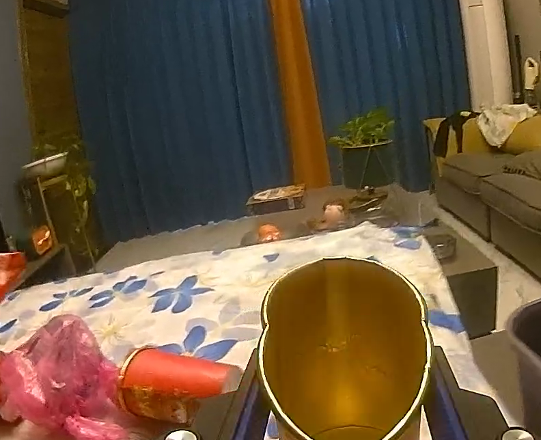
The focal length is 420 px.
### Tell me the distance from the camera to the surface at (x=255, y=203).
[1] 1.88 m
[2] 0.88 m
1

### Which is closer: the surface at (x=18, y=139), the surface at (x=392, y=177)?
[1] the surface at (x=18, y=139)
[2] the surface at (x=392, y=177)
2

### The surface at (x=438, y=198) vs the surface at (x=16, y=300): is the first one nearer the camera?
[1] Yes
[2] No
2

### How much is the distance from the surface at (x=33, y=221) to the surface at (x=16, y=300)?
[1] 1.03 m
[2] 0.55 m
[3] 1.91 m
3

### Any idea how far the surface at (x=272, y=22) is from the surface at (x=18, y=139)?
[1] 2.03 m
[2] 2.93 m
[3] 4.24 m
1

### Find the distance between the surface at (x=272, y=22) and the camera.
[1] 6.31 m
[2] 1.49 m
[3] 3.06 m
3

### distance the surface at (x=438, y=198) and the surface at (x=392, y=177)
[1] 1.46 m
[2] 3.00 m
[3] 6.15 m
1

